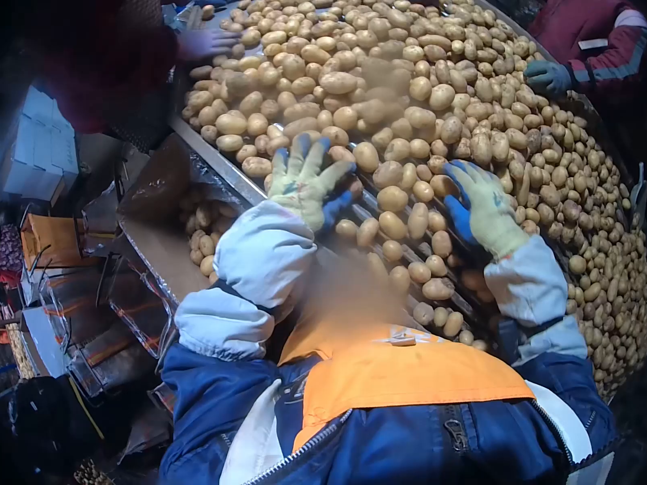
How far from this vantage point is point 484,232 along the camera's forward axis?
0.297 meters

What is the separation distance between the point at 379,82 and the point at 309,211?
28.2cm

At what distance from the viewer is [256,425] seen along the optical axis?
171mm

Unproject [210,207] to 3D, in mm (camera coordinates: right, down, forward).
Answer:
(-319, -98, 646)

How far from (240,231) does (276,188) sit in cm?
10.1

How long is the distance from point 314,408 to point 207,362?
0.140 meters

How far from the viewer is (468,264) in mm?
411

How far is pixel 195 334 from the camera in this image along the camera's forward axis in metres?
0.253

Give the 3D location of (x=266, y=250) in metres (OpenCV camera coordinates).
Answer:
(-0.068, 0.009, 0.290)

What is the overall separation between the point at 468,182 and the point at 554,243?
1.240 feet

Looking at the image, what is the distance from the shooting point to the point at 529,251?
24.4cm

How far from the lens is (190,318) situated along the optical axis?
0.264m

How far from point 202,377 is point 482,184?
0.442m

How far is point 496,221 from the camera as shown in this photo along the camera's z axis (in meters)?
0.288

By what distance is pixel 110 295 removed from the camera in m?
0.583

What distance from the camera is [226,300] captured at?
0.276 m

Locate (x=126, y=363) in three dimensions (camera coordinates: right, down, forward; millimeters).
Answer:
(-904, 551, 754)
